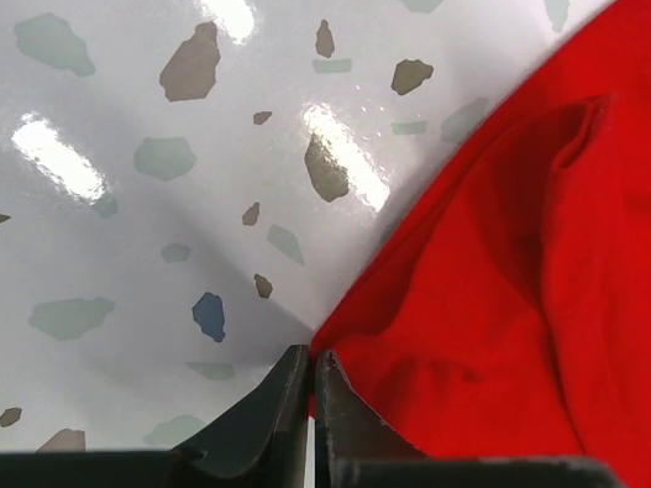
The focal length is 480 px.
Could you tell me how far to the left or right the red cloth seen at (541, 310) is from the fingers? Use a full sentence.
The arm's lateral step to align the jaws with the red cloth is 7.7 centimetres right.
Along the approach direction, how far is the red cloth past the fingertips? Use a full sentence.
For the fingertips to be even with the red cloth, the arm must advance 1.8 centimetres.
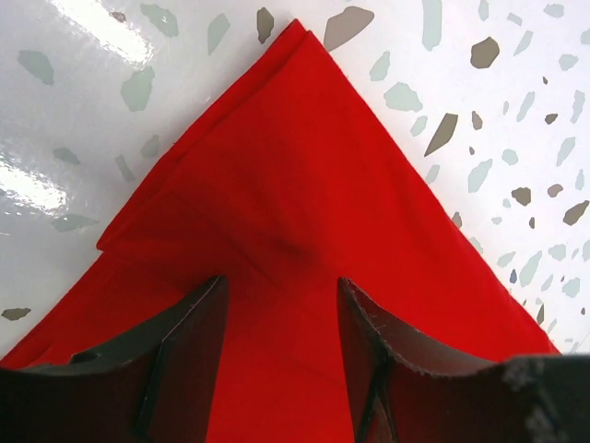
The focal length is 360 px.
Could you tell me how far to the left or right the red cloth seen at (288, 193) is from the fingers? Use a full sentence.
The arm's lateral step to align the jaws with the red cloth is 0.3 centimetres right.
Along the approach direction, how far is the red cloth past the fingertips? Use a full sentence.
For the fingertips to be even with the red cloth, the arm must advance 3.3 centimetres.
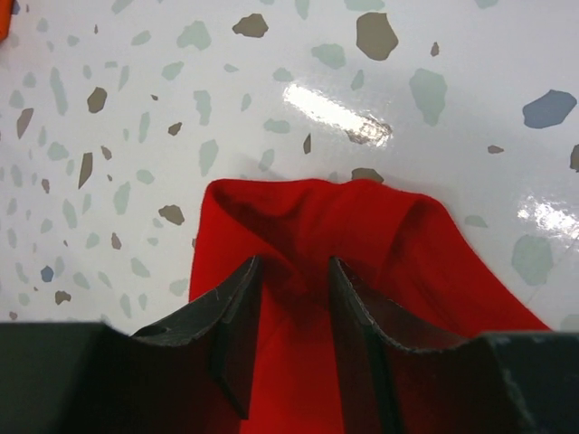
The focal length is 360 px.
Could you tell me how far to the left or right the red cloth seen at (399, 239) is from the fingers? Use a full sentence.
The arm's lateral step to align the jaws with the red cloth is 4.2 centimetres right.
